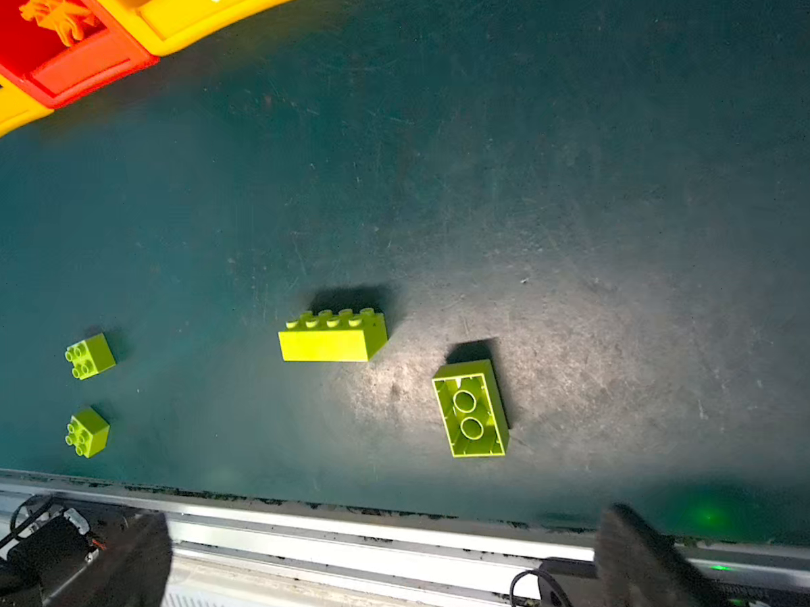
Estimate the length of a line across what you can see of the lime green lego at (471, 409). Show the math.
Physical size ≈ 5.3 cm
Edges: (459, 363), (483, 456)
Size in the image = sqrt((483 - 459)^2 + (456 - 363)^2) = 96 px
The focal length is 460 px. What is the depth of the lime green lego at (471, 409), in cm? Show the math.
Depth = focal length * physical size / size in the image = 460 * 5.3 / 96 = 25.4 cm
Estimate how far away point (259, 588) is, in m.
0.41
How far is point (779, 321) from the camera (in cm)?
21.1
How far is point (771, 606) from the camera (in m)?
0.23
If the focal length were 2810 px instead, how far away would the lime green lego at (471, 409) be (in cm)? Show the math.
Depth = focal length * physical size / size in the image = 2810 * 5.3 / 96 = 155.1 cm
